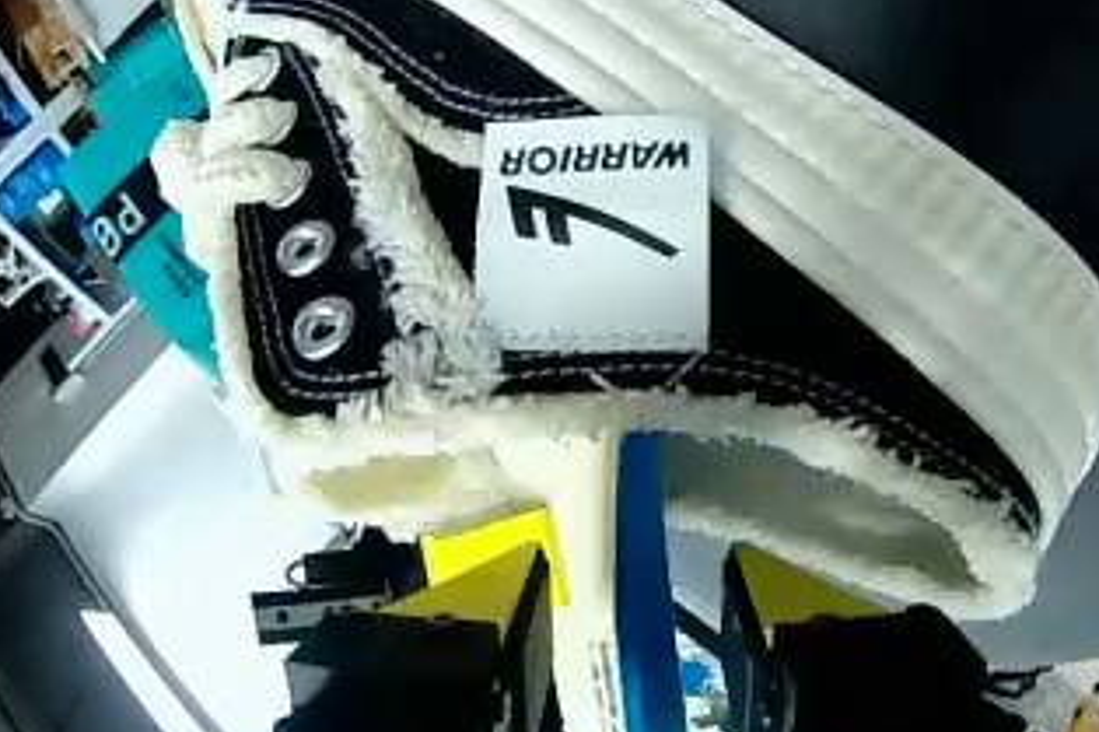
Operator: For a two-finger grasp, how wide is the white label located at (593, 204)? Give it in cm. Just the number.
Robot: 3.3
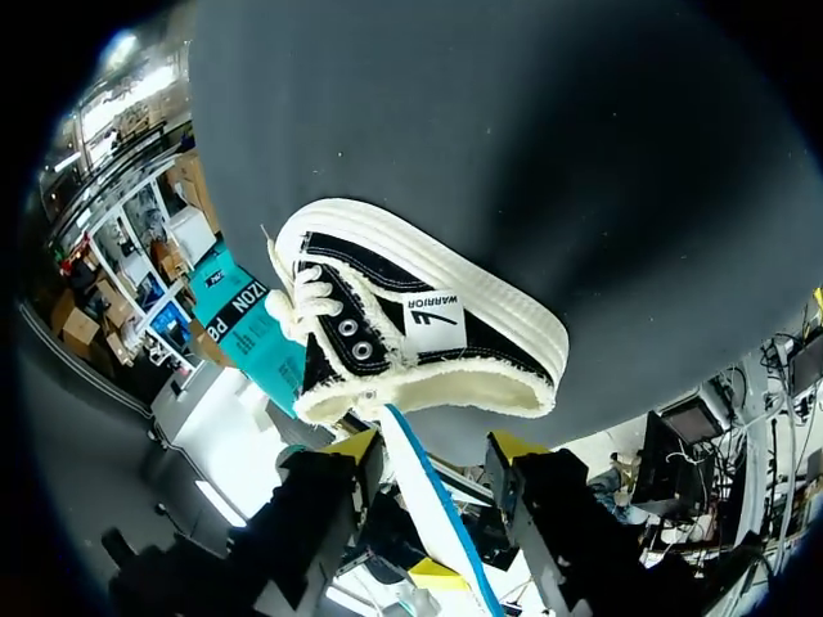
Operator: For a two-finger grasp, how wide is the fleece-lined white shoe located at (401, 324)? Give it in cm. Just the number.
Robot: 12.5
